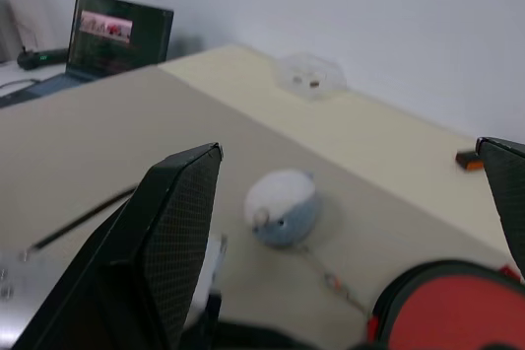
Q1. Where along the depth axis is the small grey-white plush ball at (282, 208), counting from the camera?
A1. Estimated at 36.7 centimetres.

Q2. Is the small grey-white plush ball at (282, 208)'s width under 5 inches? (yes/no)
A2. Yes

